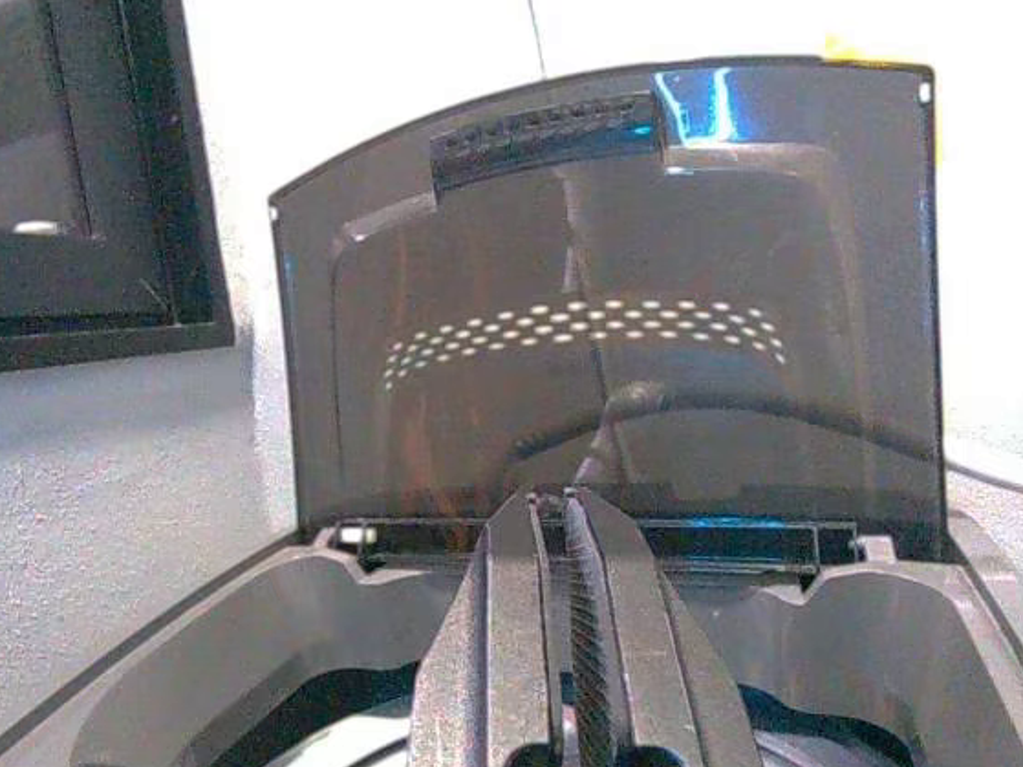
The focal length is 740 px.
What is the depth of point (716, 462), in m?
0.455
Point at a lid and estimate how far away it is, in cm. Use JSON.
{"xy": [639, 282], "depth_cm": 45.2}
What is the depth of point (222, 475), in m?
0.701
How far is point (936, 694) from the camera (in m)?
0.335
